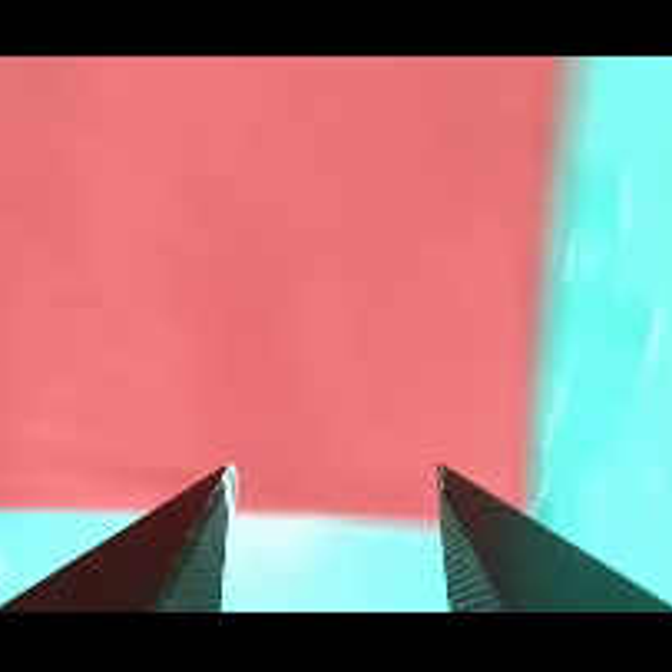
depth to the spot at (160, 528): 12.7 cm.
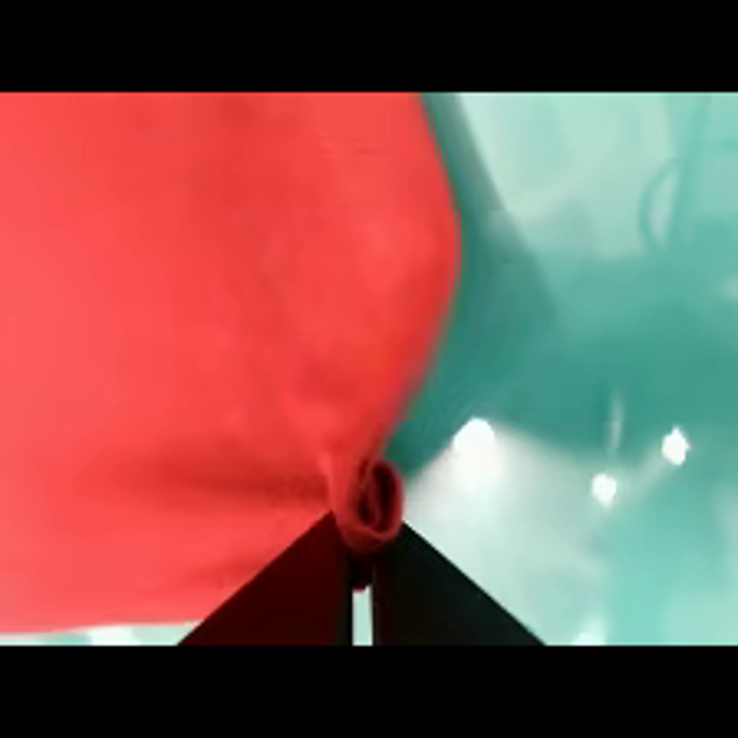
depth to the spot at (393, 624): 11.8 cm.
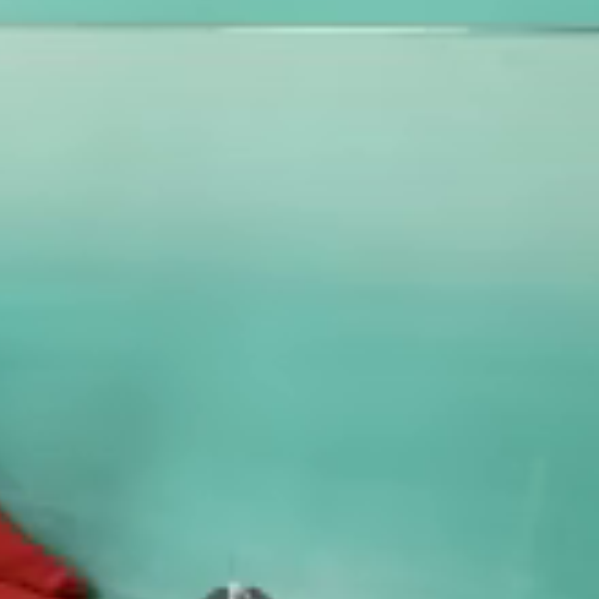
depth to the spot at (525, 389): 54.3 cm.
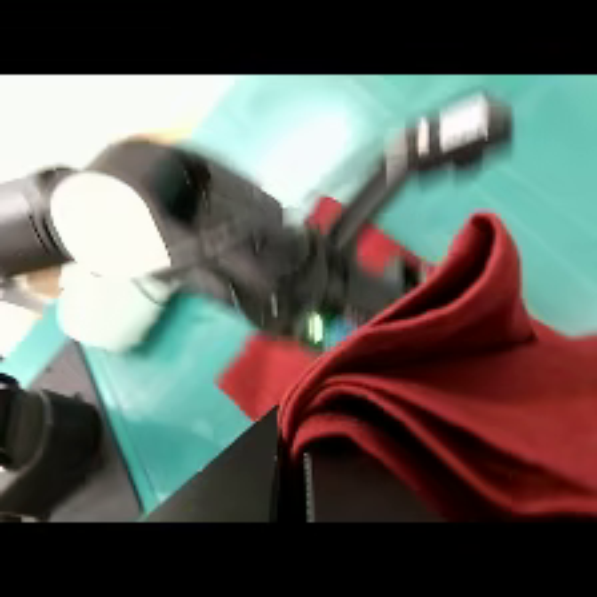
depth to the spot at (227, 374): 61.8 cm.
